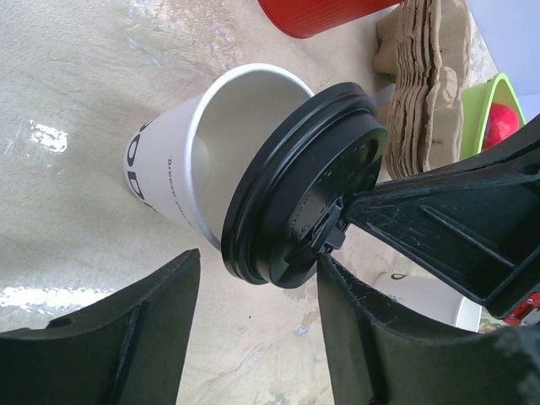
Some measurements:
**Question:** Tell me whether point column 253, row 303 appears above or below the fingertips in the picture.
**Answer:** Below.

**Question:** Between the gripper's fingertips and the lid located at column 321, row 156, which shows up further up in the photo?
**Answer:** The lid located at column 321, row 156.

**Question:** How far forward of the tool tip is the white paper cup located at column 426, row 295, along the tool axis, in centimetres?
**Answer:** Approx. 9 centimetres.

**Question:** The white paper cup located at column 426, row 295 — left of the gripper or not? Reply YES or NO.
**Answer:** NO.

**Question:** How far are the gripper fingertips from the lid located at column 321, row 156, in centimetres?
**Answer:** Approx. 6 centimetres.

